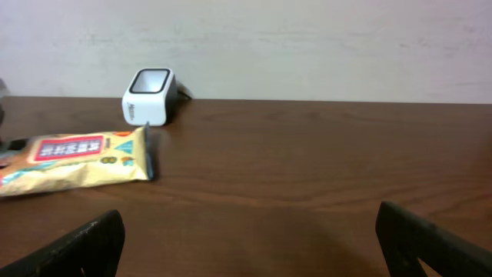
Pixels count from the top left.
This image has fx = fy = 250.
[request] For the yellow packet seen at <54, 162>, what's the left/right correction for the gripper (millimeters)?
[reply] 264 millimeters left
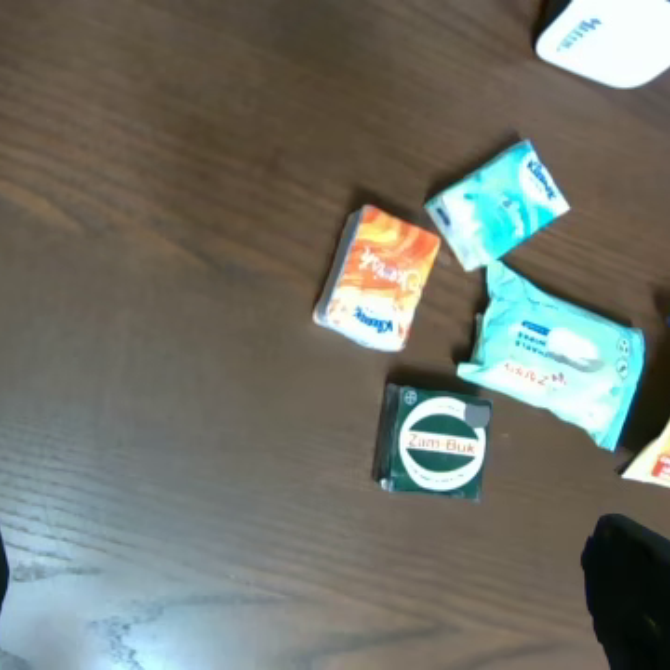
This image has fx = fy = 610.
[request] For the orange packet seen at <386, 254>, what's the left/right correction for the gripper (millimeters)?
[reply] 56 millimeters right
